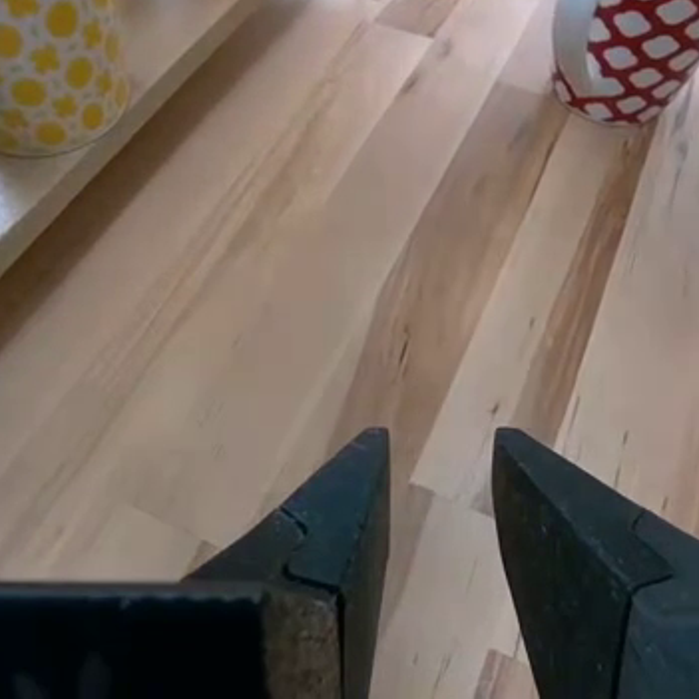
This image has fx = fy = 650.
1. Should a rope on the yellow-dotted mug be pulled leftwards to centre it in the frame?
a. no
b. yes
a
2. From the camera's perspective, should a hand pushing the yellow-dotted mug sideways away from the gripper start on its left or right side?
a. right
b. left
a
